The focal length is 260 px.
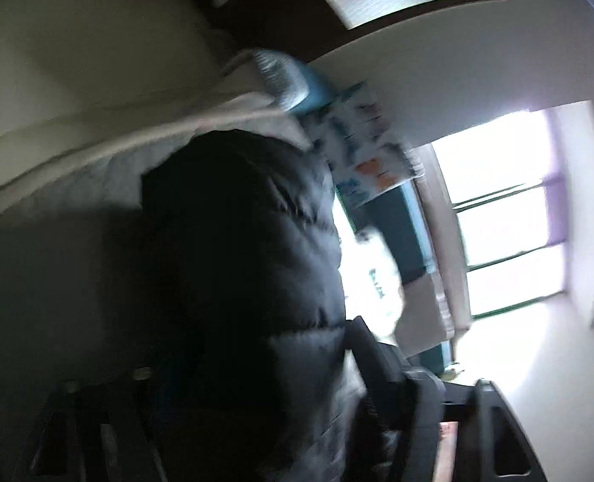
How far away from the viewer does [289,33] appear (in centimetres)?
139.1

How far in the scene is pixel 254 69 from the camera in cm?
74.5

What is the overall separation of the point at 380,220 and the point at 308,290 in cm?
152.8

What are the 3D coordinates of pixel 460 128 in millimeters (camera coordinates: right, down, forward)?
(995, -682, 1276)

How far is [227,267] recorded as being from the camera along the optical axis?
0.275 feet

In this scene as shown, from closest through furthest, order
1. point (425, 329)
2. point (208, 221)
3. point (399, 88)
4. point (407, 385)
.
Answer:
point (407, 385), point (208, 221), point (399, 88), point (425, 329)

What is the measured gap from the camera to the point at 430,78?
1197mm

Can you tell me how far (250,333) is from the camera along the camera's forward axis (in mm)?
77

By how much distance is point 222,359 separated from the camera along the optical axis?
0.247 ft

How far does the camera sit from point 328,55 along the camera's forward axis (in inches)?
52.68

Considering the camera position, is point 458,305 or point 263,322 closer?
point 263,322

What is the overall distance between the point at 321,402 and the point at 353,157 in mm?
1369

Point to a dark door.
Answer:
(322, 10)

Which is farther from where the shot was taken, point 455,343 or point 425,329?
point 455,343

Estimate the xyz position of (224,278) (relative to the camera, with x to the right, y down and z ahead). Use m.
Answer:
(-0.023, 0.012, 0.083)

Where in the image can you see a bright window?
(501, 219)

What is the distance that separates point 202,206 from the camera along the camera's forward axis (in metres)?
0.090

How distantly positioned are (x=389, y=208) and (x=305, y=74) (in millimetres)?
911

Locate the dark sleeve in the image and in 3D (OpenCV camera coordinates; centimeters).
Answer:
(258, 275), at (-1.2, 1.1, 8.2)

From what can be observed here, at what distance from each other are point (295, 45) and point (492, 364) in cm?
323.4
